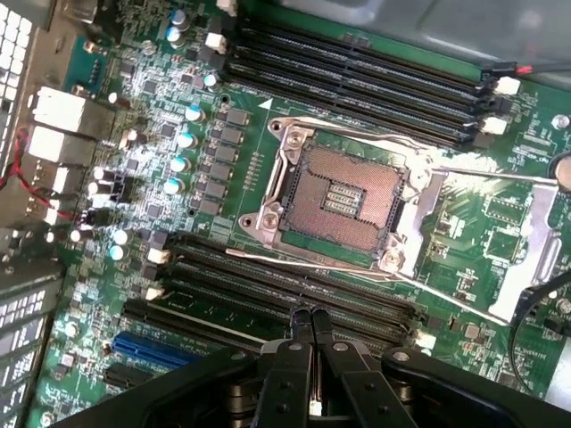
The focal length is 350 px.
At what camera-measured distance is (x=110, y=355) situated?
20.8cm

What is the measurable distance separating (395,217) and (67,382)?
0.712ft

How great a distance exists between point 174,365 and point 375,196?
146mm

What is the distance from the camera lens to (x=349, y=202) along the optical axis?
0.637 feet

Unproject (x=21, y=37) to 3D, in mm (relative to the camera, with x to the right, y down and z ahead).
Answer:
(-118, -81, 156)

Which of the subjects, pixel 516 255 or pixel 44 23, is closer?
pixel 44 23

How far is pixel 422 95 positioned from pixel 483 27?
0.039 m

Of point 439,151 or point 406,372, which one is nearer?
point 406,372

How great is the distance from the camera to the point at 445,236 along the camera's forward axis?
194 millimetres

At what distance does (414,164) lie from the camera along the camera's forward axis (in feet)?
0.631

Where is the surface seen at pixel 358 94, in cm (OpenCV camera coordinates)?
(3.9, -6.7, 18.8)

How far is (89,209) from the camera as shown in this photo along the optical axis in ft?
0.661

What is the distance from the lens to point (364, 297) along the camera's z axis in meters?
0.193

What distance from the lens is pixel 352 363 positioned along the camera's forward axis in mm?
100

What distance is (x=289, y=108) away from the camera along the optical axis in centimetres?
19.4

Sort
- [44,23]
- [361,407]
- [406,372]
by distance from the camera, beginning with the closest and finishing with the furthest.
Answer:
1. [361,407]
2. [406,372]
3. [44,23]

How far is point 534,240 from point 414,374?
82mm

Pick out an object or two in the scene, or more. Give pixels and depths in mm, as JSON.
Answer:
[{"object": "square metal processor socket", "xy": [343, 192], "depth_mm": 194}]
